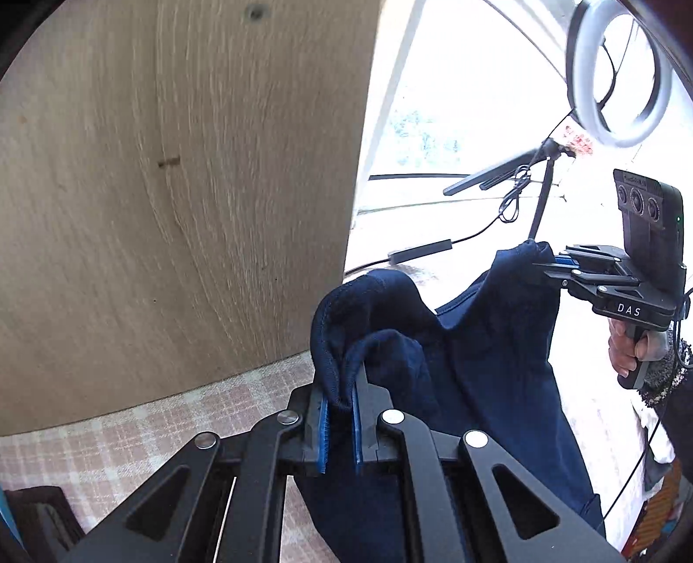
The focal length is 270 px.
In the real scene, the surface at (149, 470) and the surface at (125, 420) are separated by 0.046 m, point to point.
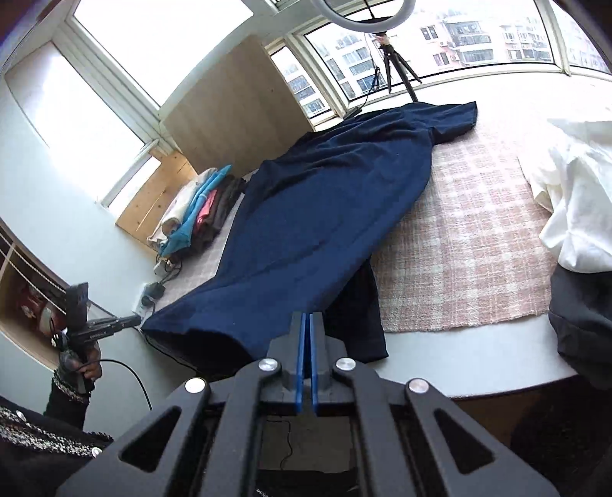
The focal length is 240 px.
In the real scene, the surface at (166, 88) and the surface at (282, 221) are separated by 0.846 m, point to point.
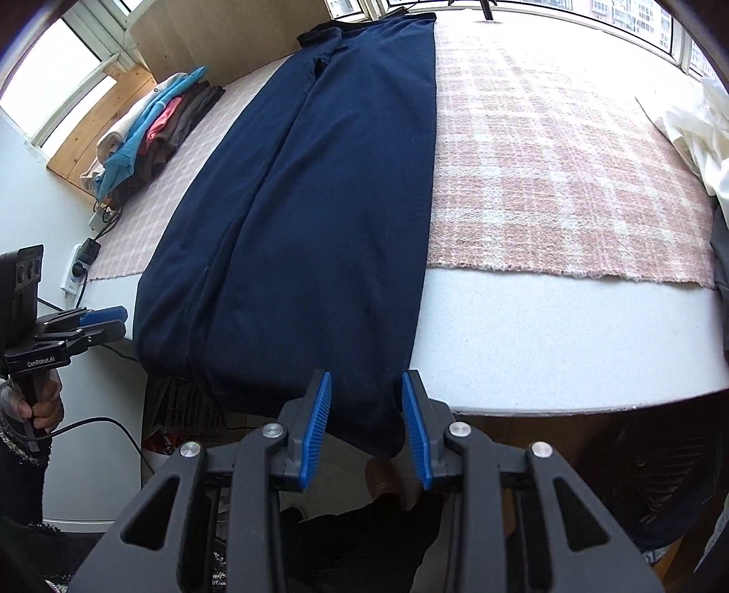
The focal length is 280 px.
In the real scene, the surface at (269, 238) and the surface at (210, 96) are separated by 0.573 m, point to point.
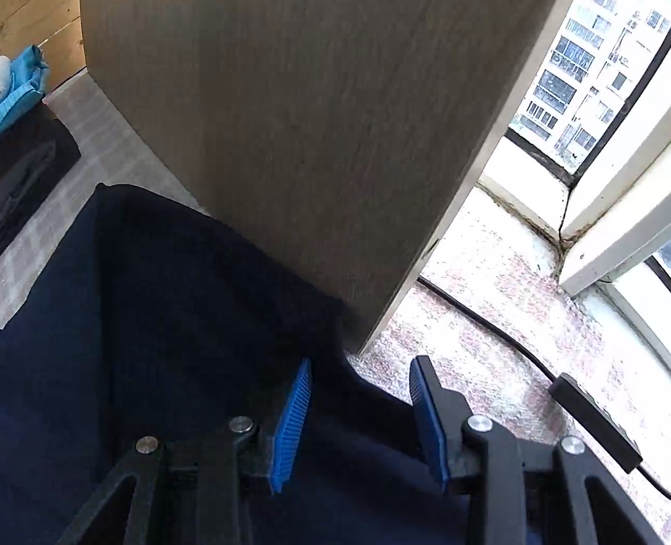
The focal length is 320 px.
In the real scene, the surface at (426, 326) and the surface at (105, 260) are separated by 0.179 m, point to point.
